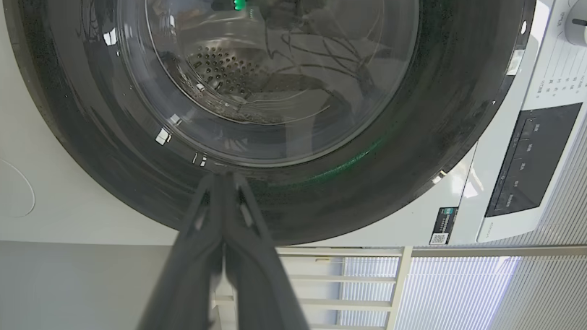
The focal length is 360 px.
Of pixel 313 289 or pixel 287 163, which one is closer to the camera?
pixel 287 163

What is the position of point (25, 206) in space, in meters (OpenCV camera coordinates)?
(-0.368, 0.062, 0.439)

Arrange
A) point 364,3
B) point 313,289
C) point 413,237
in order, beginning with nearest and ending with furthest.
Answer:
point 364,3 < point 413,237 < point 313,289

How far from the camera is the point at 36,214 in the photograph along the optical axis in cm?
44.7

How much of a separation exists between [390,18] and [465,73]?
81mm

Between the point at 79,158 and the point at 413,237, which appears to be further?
the point at 413,237

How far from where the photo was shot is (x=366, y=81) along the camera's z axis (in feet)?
1.216

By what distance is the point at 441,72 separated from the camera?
33.1 centimetres

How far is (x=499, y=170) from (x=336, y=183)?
0.177 metres

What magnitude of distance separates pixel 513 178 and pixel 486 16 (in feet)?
0.651

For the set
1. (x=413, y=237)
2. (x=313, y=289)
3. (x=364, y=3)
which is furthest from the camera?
(x=313, y=289)

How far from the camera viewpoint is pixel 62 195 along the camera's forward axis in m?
0.427

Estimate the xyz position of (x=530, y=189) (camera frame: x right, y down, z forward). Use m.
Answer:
(0.256, 0.025, 0.434)

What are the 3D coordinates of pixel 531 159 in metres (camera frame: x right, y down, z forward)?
(0.245, -0.007, 0.410)

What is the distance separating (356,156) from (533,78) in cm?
17.6

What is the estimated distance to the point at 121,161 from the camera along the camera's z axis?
34.7cm

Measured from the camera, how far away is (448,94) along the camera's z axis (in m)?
0.337

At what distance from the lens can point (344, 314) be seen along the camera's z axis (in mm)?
1742

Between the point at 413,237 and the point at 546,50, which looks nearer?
the point at 546,50

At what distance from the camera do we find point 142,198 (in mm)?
373

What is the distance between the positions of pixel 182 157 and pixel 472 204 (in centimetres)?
32.9

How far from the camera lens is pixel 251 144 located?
15.73 inches

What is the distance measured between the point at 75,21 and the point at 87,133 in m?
0.111
